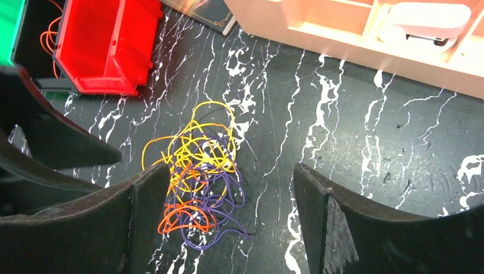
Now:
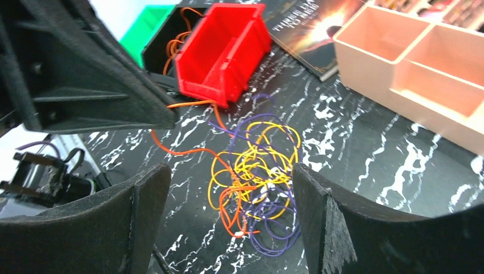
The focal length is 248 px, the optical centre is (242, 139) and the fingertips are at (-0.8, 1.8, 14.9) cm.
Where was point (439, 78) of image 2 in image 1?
[328, 4]
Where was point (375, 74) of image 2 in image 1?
[270, 16]
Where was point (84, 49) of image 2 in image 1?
out of view
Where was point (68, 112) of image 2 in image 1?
out of view
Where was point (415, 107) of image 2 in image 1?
[316, 39]
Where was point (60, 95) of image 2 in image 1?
out of view
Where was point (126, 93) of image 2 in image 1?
out of view
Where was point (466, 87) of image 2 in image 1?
[352, 7]
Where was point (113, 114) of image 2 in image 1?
out of view
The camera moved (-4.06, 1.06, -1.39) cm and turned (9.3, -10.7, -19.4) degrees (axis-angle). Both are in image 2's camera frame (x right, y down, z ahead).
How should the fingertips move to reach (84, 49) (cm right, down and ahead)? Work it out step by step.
Match in image 1: out of view, so can't triangulate
Estimated depth ≈ 13.0 cm
Right of the camera = (x − centre x) × depth / focal length = (84 − 242) × 13.0 / 248 = -8.3 cm
Down from the camera = (y − centre y) × depth / focal length = (49 − 139) × 13.0 / 248 = -4.7 cm
From the fingertips = (right, down, depth) − fingertips = (-8.3, -4.7, 13.0) − (-0.8, 1.8, 14.9) = (-7.5, -6.5, -1.9) cm
Would closing now pinch that exact spot? no
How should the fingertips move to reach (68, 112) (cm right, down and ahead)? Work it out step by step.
Match in image 1: out of view, so can't triangulate
Estimated depth ≈ 15.8 cm
Right of the camera = (x − centre x) × depth / focal length = (68 − 242) × 15.8 / 248 = -11.1 cm
Down from the camera = (y − centre y) × depth / focal length = (112 − 139) × 15.8 / 248 = -1.7 cm
From the fingertips = (right, down, depth) − fingertips = (-11.1, -1.7, 15.8) − (-0.8, 1.8, 14.9) = (-10.3, -3.5, 0.9) cm
Would closing now pinch that exact spot? no
